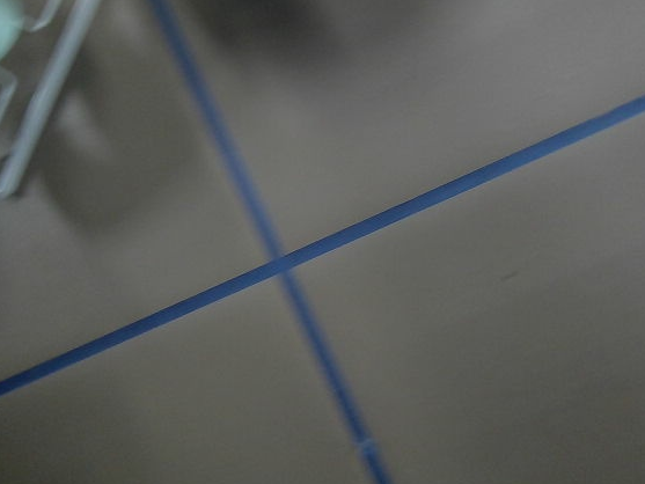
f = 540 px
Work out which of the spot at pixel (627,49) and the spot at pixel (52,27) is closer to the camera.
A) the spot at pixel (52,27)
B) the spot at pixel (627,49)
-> B
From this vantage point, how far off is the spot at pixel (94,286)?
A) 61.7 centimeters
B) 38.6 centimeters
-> B
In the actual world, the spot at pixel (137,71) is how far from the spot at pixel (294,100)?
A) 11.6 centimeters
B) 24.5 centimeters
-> A
